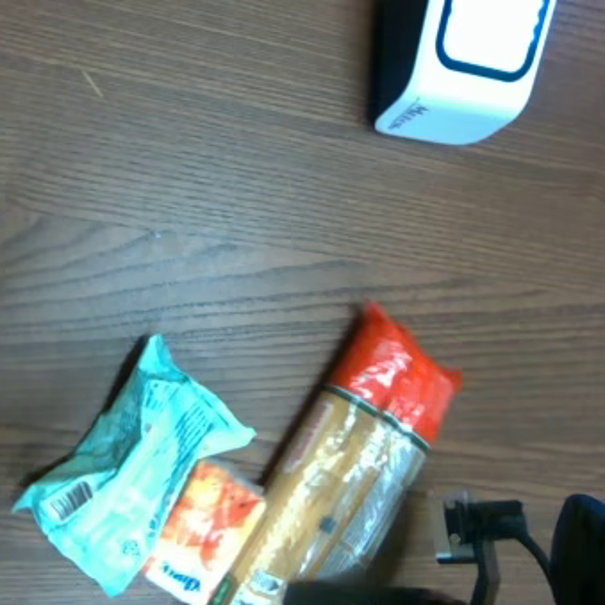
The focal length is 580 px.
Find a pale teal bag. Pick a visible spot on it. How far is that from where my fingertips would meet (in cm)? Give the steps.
Where the fingertips would meet: pixel (230, 528), depth ≈ 9.5 cm
Pale teal bag: pixel (100, 500), depth ≈ 32.0 cm
Forward = object depth - fingertip depth = 32.0 - 9.5 = 22.5 cm
Right of the fingertips ≈ -7.4 cm
Down from the fingertips ≈ 6.4 cm
Distance = √(forward² + right² + down²) = √(22.5² + (-7.4)² + 6.4²) = 24.5 cm
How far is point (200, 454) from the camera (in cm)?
33.2
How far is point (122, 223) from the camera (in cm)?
35.1
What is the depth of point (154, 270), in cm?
35.7
